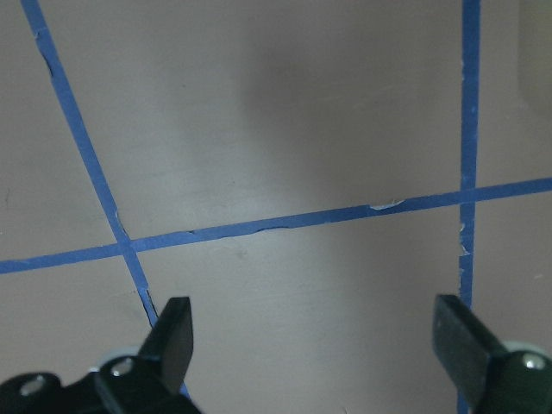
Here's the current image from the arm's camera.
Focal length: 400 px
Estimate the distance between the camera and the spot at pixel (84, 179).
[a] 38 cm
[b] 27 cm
b
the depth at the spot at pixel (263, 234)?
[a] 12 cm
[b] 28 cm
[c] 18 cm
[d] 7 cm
b
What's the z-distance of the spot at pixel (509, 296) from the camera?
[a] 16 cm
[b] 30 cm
b
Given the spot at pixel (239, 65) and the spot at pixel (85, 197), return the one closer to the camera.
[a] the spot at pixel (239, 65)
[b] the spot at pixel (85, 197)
a
